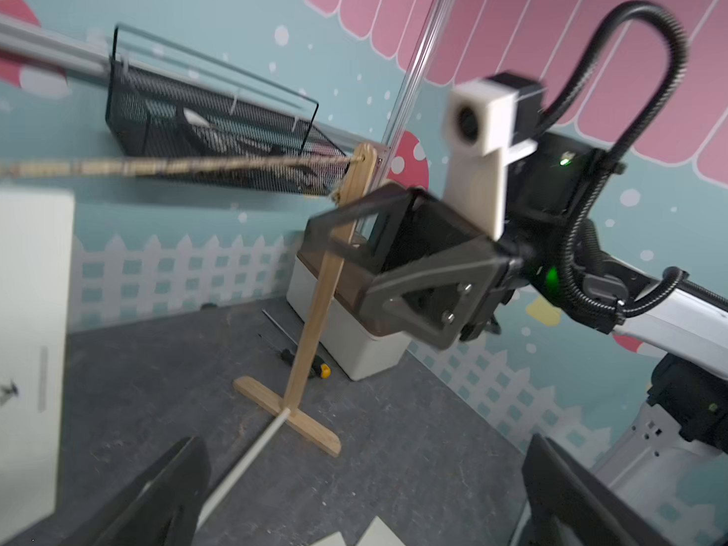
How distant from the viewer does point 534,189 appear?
0.249 metres

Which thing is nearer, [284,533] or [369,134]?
[284,533]

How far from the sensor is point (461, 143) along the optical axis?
189mm

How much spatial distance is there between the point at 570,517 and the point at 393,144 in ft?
3.198

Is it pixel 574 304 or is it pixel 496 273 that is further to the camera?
pixel 574 304

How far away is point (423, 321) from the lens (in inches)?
7.74

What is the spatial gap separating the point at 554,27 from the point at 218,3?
2.193 ft

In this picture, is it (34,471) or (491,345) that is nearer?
(34,471)

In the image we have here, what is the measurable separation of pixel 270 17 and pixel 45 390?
66.7cm

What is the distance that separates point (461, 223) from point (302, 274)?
66.1cm

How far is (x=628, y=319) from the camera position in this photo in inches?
11.73

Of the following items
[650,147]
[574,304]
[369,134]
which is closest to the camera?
[574,304]

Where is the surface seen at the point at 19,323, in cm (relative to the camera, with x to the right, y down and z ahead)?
(-11.8, 1.6, 11.4)

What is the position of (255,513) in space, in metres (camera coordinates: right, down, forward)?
(-0.147, 0.307, 0.456)

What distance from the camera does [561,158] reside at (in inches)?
9.26

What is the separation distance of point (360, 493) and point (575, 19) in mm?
941

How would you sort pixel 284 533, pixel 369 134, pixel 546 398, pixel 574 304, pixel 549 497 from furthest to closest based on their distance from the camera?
1. pixel 369 134
2. pixel 546 398
3. pixel 284 533
4. pixel 574 304
5. pixel 549 497

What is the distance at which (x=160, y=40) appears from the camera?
49.8 cm

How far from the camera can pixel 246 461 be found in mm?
501

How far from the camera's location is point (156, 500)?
7.4 cm

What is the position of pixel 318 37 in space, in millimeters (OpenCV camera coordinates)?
(-94, -453, 680)

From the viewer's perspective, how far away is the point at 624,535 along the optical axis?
63 mm

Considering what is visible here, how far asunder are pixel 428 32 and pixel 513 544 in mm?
1059
